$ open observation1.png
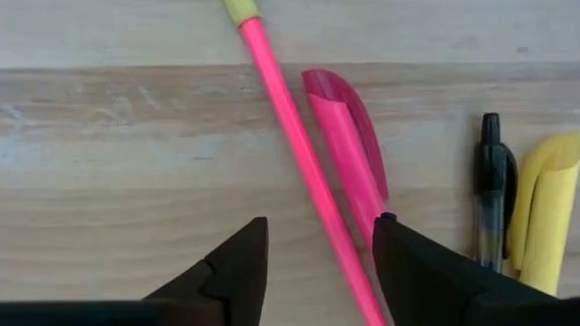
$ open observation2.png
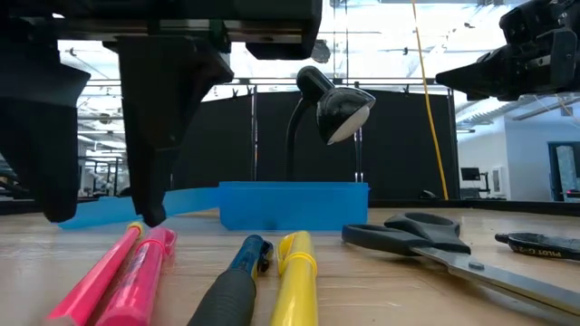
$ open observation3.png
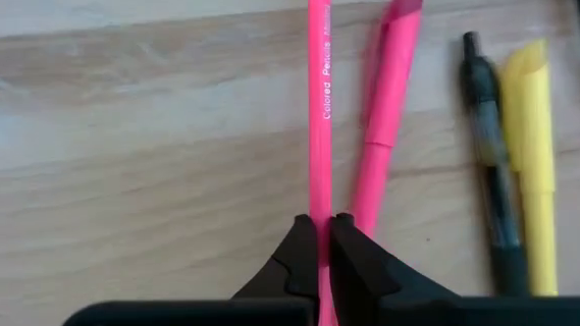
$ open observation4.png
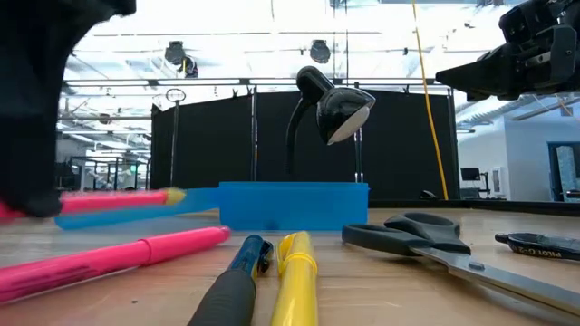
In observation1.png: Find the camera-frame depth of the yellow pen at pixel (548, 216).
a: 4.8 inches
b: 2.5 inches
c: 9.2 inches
a

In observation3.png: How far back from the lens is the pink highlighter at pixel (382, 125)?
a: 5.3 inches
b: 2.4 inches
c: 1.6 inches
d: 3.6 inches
a

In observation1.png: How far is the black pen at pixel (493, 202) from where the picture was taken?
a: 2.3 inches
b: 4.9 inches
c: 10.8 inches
b

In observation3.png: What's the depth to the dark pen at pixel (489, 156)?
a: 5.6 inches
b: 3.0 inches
a

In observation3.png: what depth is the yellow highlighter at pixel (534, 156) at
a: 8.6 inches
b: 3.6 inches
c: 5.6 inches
c

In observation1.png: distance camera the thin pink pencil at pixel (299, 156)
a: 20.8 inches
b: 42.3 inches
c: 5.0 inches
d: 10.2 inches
c

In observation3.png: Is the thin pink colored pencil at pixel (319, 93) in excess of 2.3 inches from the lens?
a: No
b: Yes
b

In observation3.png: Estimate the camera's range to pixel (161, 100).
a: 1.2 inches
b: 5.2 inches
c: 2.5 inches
b

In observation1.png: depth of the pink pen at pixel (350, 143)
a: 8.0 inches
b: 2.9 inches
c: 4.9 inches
c

